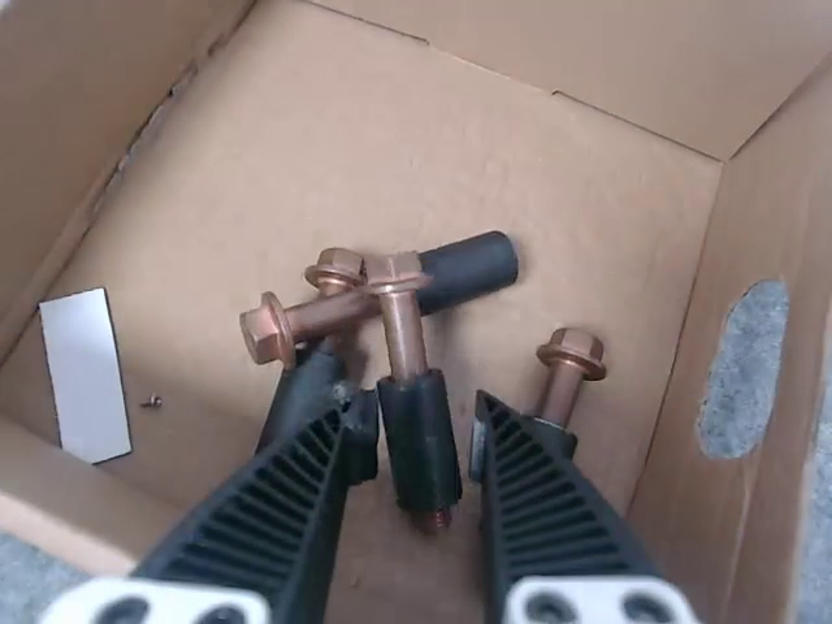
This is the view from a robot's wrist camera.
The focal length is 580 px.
Query: Which sits further from the lens, the cardboard box near 585,53 or the white slip near 85,375?
Result: The cardboard box.
Query: Can you estimate how far the white slip near 85,375 is from the cardboard box near 585,53 (cm)? Round it. Say it as you would aloud.
Result: Eighteen centimetres.
Query: Any idea how wide the white slip near 85,375 is (cm)? Round it. Say it as you would aloud.
Result: Two centimetres.
